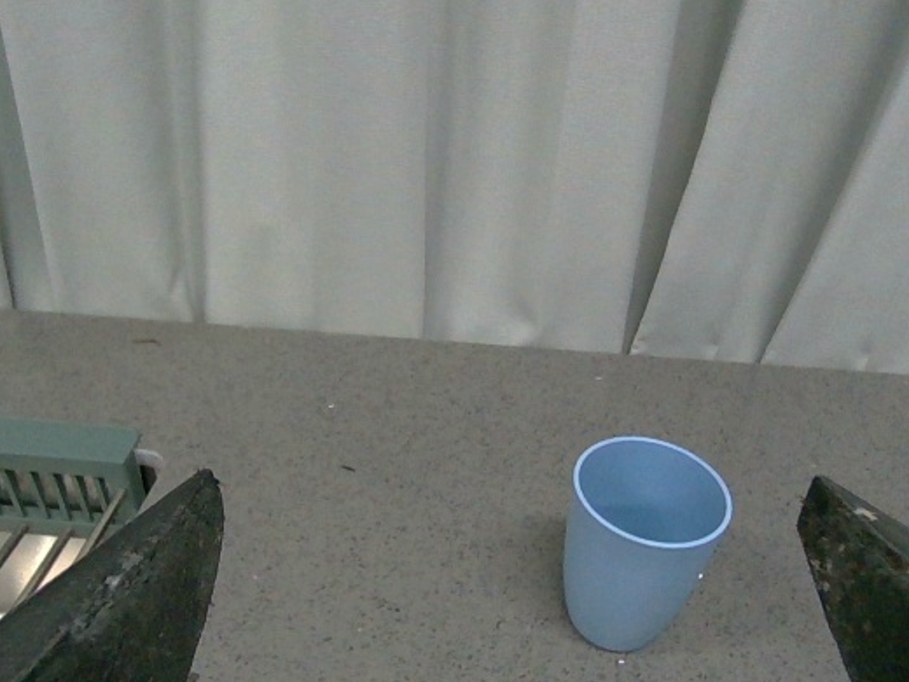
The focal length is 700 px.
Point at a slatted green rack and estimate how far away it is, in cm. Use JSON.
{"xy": [7, 473], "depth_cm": 48.7}
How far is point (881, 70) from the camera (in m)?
0.520
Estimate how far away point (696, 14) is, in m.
0.512
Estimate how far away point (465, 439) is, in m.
0.540
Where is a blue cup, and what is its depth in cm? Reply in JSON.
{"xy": [640, 542], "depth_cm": 32.2}
